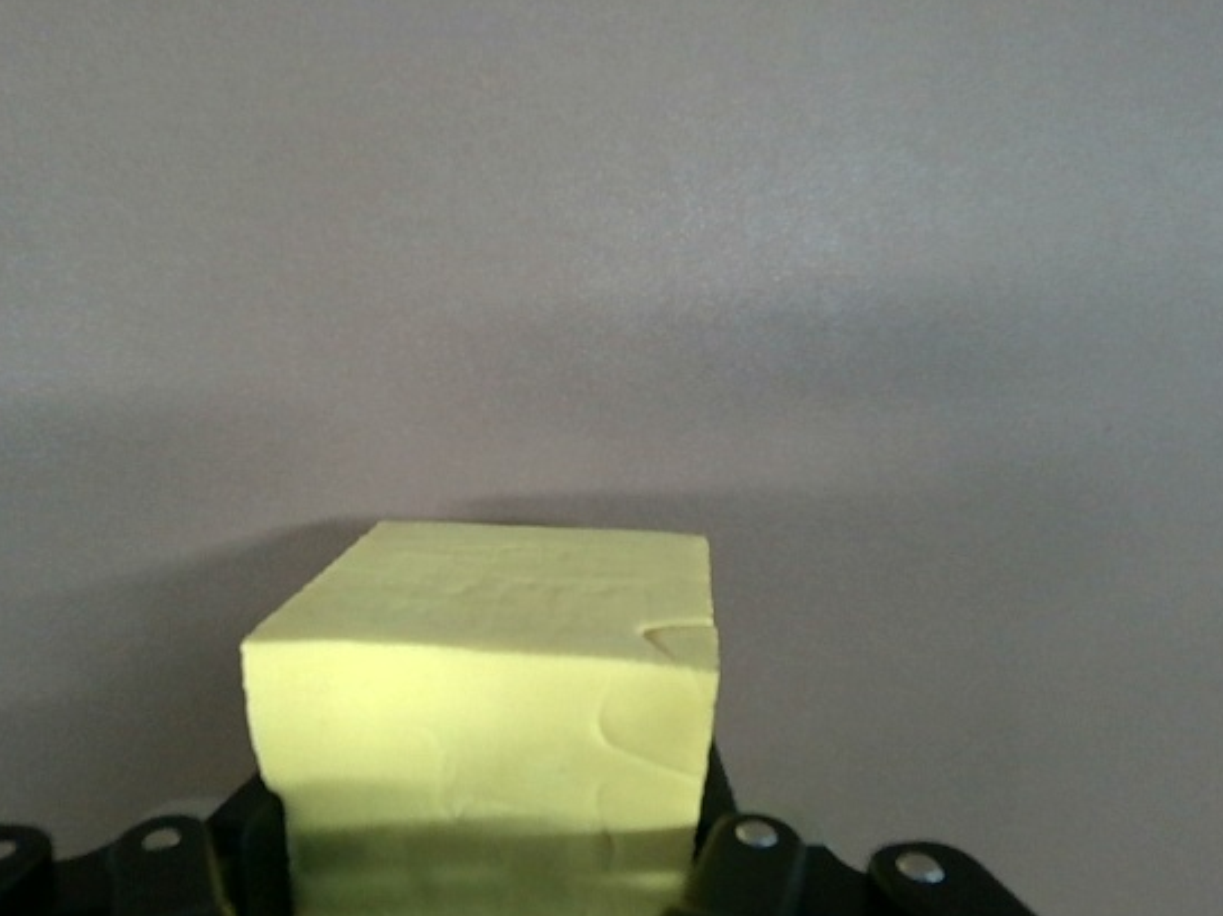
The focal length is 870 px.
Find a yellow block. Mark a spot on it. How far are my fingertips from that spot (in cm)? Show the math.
Where the fingertips would meet: at (506, 778), depth ~ 16.4 cm
Yellow block: at (481, 699), depth ~ 11.0 cm
Ahead = object depth - fingertip depth = 11.0 - 16.4 = -5.4 cm
Right of the fingertips ~ 0.0 cm
Down from the fingertips ~ -3.1 cm
Distance = sqrt(ahead**2 + right**2 + down**2) = sqrt((-5.4)**2 + 0.0**2 + (-3.1)**2) = 6.2 cm
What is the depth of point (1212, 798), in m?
0.267
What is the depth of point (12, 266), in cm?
17.7
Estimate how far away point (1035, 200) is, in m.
0.227
